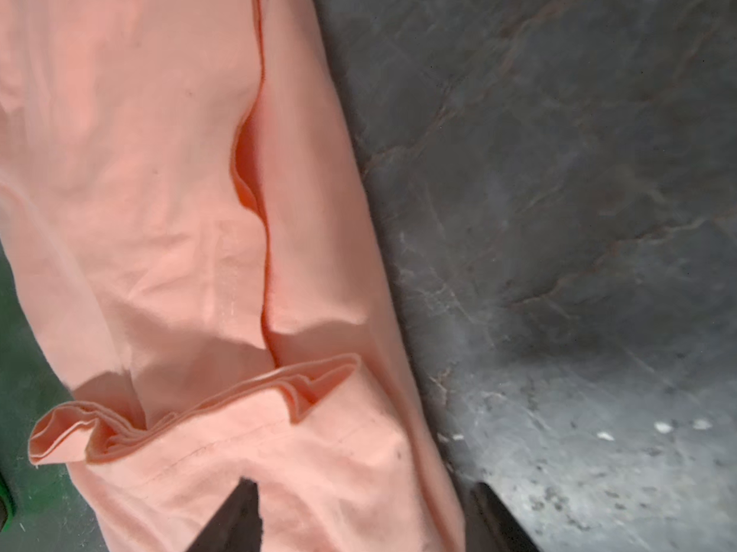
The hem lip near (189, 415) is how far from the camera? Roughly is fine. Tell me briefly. The depth of the hem lip near (189, 415) is 6 inches.
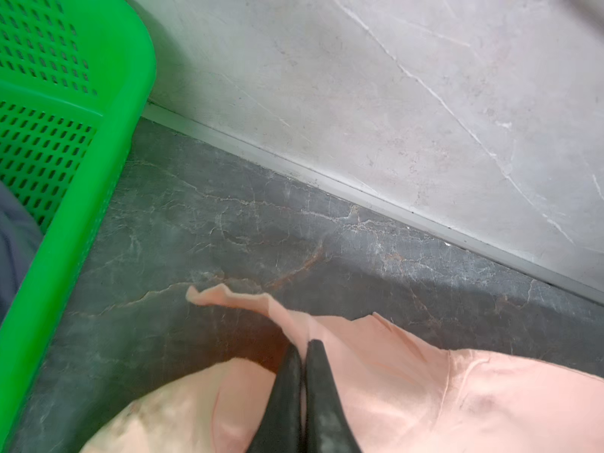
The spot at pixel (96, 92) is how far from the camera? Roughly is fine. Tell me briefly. The depth of the spot at pixel (96, 92) is 8 inches.
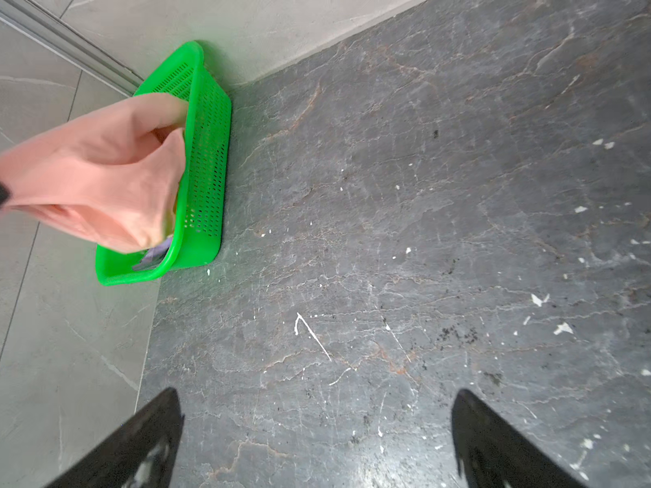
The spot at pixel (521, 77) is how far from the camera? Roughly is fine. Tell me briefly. The depth of the spot at pixel (521, 77) is 10 inches.
